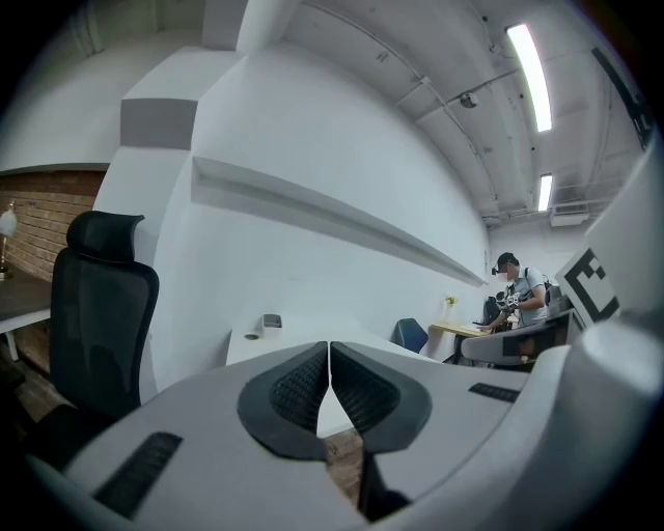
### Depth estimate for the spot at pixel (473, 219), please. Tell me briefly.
It's roughly 228.8 cm from the lens.

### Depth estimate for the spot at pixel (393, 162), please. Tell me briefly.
It's roughly 105.2 cm from the lens.

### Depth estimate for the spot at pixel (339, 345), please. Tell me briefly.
It's roughly 9.8 cm from the lens.

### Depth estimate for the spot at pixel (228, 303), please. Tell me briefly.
It's roughly 64.7 cm from the lens.

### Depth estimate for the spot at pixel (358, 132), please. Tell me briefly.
It's roughly 88.3 cm from the lens.

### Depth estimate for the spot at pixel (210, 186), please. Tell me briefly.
It's roughly 60.1 cm from the lens.

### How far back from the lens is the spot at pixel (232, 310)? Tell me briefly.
About 65.5 cm.

